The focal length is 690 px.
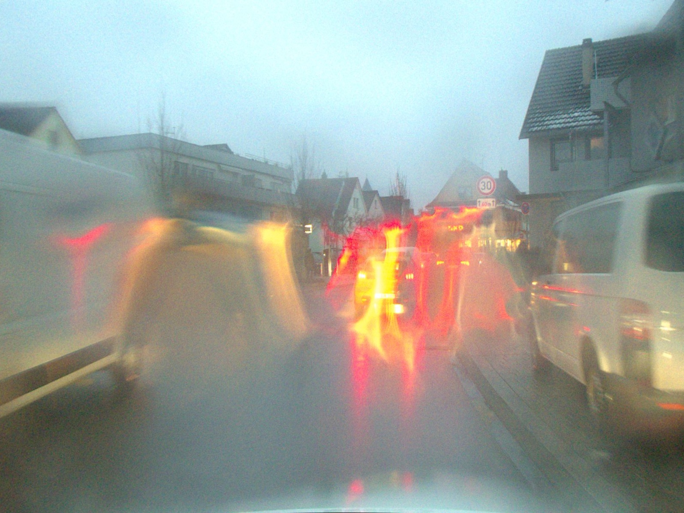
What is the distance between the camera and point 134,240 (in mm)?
8201

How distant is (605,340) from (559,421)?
1209 millimetres

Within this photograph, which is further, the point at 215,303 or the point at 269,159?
the point at 269,159

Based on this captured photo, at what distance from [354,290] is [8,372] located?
12774 millimetres

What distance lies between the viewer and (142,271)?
8.26m

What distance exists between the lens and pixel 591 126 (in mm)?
31142

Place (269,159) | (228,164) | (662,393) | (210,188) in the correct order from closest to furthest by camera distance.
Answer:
(662,393) < (210,188) < (228,164) < (269,159)

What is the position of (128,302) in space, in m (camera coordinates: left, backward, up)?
(2.41, -7.81, -0.49)

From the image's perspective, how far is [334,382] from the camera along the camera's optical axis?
27.3 feet

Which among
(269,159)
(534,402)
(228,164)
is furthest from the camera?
(269,159)

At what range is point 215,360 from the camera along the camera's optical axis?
9.79 meters

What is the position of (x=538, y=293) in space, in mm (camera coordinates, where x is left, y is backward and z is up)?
(-2435, -8582, -441)

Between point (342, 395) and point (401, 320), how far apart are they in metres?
9.98

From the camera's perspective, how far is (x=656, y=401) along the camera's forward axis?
484cm

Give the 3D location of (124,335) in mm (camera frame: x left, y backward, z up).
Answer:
(2319, -7354, -801)

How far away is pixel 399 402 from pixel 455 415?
2.47 feet

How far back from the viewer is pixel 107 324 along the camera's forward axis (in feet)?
23.5

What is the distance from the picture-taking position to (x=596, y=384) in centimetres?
598

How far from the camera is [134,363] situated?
8036 millimetres

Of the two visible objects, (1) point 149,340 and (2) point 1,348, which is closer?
(2) point 1,348

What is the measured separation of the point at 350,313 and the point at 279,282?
2204cm

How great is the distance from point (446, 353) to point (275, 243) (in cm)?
2834

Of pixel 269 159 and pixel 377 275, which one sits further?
pixel 269 159
